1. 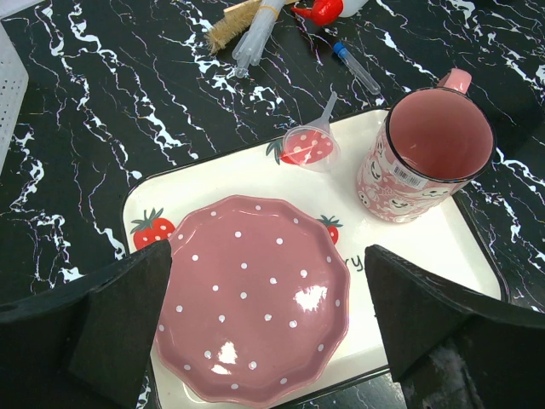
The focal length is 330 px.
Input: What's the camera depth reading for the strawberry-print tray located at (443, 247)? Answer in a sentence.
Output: Along the camera's viewing axis, the strawberry-print tray located at (443, 247) is 34.6 cm out.
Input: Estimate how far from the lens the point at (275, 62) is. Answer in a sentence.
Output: From the viewpoint of this photo, the point at (275, 62) is 43.6 cm away.
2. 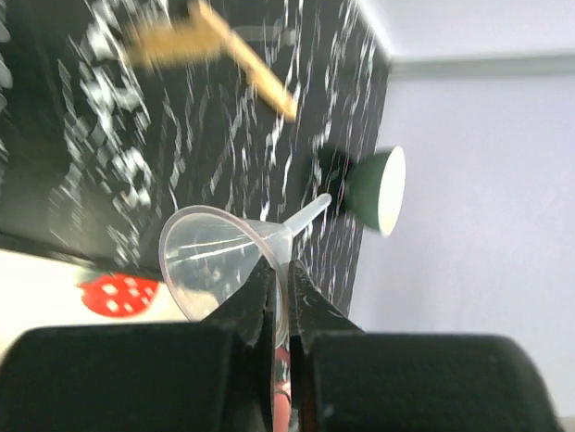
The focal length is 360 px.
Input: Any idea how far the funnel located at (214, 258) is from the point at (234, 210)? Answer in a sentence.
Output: Taking depth into account, the funnel located at (214, 258) and the point at (234, 210) are 20.9 cm apart.
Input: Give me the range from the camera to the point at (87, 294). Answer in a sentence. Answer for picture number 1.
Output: From the look of it, the point at (87, 294) is 8.3 cm from the camera.
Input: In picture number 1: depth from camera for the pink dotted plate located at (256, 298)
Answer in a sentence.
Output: The pink dotted plate located at (256, 298) lies at roughly 32.7 cm from the camera.
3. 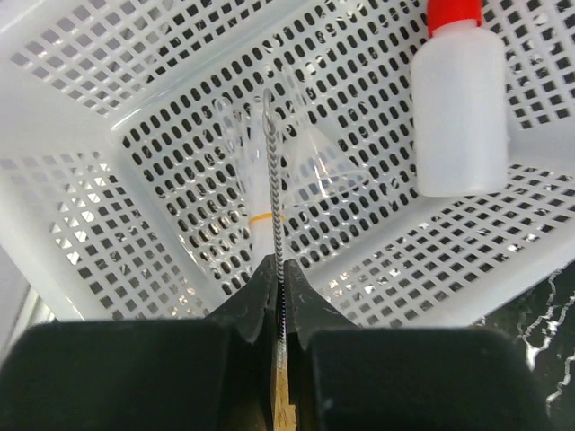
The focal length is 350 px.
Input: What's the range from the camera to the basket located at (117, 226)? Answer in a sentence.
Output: Looking through the camera, the basket located at (117, 226) is about 24.1 cm away.
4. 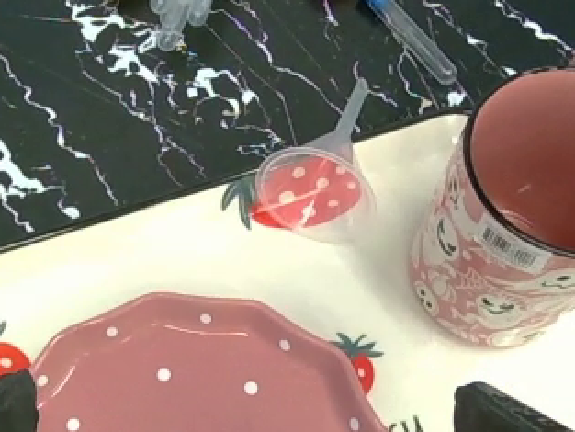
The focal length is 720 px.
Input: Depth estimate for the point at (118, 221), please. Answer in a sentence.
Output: The point at (118, 221) appears at a camera distance of 39.1 cm.
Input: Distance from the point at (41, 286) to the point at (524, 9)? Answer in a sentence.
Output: As the crow flies, the point at (524, 9) to the point at (41, 286) is 34.5 cm.
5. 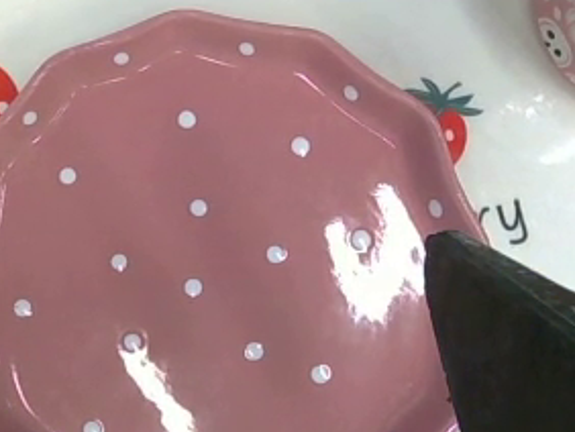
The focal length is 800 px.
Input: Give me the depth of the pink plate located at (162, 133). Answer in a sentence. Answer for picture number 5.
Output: From the lens, the pink plate located at (162, 133) is about 29.6 cm away.
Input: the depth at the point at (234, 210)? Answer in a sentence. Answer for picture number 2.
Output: The camera is separated from the point at (234, 210) by 38.9 cm.
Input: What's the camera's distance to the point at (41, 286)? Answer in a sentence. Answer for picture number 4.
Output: Along the camera's viewing axis, the point at (41, 286) is 37.6 cm out.
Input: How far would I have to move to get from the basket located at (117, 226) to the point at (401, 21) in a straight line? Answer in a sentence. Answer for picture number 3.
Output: Going straight from the basket located at (117, 226) to the point at (401, 21) covers 26.0 cm.
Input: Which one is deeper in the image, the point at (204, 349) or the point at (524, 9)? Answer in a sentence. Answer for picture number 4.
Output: Of the point at (524, 9) and the point at (204, 349), the one farther from the camera is the point at (524, 9).
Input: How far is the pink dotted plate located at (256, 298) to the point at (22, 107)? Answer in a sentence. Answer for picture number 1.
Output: Measured point to point, the pink dotted plate located at (256, 298) and the point at (22, 107) are 38.9 cm apart.
